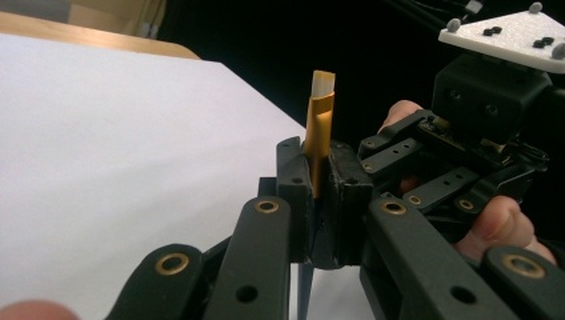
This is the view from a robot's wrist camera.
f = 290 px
viewer distance to pixel x=533, y=110: 14.1 cm
pixel x=67, y=34 range from camera: 39.2 cm
point-to-point distance pixel x=15, y=248–pixel x=233, y=279: 16.3 cm
pixel x=79, y=194/pixel x=15, y=248 closer to camera: Pixel x=15, y=248
camera range to pixel x=173, y=239: 20.2 cm
farther item, pixel x=233, y=279 vs pixel x=375, y=283: Pixel x=375, y=283
straight-line distance pixel x=79, y=194 to pixel x=173, y=239: 6.9 cm
